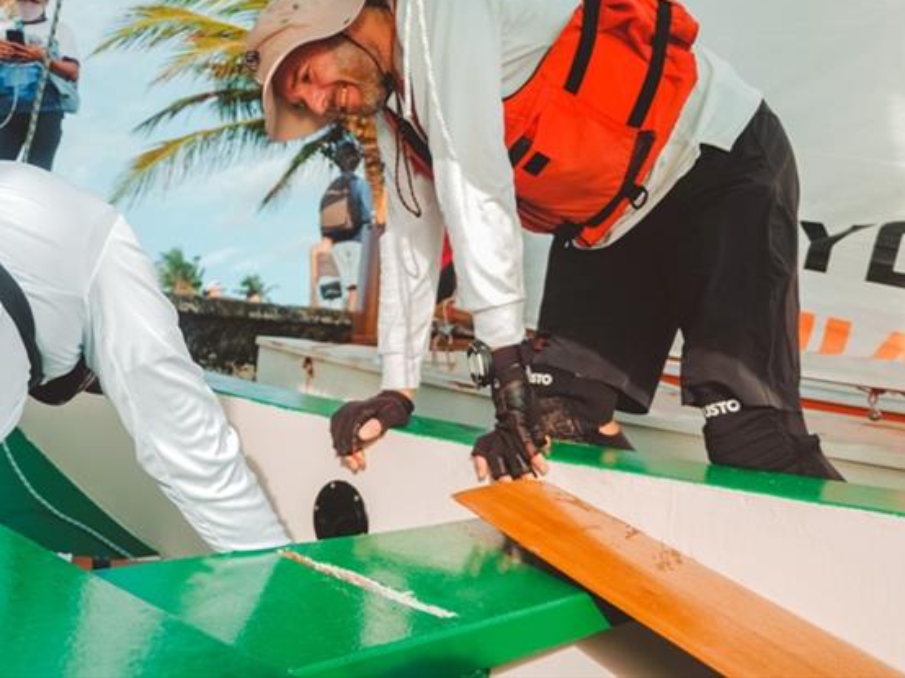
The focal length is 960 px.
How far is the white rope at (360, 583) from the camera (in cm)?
101.6
